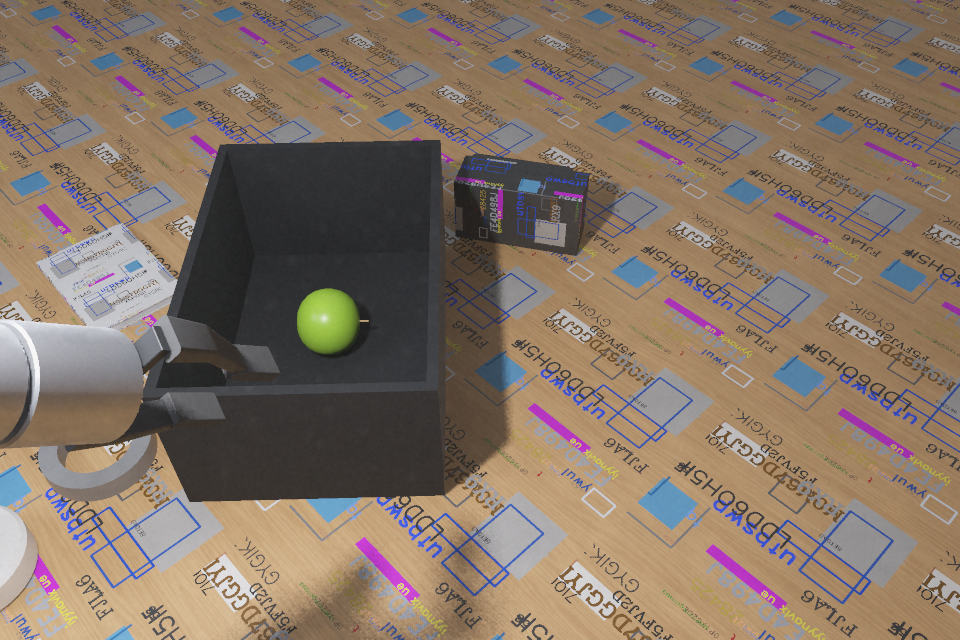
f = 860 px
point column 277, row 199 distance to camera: 1066 mm
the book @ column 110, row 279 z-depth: 1089 mm
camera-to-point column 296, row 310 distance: 1062 mm
